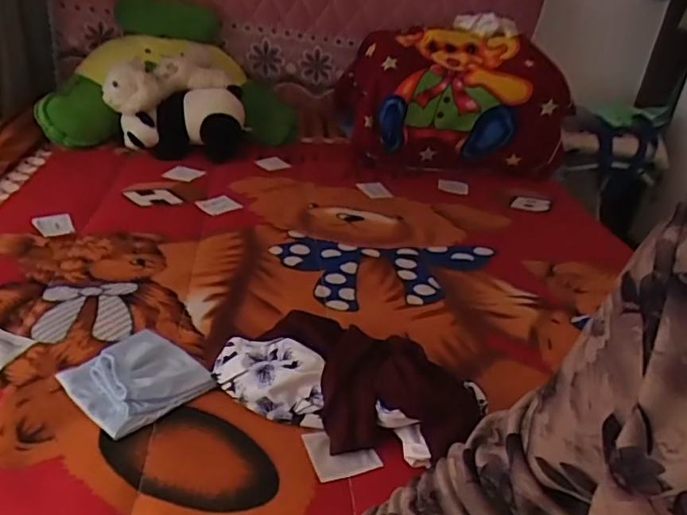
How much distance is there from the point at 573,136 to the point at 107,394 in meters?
1.565

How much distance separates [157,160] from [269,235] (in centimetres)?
43.7

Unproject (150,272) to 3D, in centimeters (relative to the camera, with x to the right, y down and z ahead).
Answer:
(-33.2, 2.5, 95.9)

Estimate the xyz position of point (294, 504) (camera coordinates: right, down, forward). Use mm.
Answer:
(-53, 268, 604)

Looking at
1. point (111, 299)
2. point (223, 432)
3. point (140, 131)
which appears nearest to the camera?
point (223, 432)

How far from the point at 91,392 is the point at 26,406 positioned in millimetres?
73

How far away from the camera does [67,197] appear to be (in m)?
1.164

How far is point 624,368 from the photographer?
25.0cm

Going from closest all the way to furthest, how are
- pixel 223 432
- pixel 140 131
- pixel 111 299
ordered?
pixel 223 432, pixel 111 299, pixel 140 131

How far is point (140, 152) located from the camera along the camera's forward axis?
136.7 centimetres

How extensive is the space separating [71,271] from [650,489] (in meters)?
0.930

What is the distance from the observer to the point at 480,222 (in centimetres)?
129.9

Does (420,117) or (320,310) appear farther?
(420,117)

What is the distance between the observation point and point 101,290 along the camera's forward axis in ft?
2.958

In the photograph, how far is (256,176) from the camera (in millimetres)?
1347

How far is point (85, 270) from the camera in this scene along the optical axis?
94.6 cm

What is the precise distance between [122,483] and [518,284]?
0.765 m

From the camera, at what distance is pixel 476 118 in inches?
57.47

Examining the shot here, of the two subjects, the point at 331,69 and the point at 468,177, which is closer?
the point at 468,177

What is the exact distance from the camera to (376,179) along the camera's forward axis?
145.6 cm

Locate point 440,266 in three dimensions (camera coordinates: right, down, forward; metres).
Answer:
(0.193, 0.018, 1.102)

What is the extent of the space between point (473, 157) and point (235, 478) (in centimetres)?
112.9

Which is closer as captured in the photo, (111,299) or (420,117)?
(111,299)
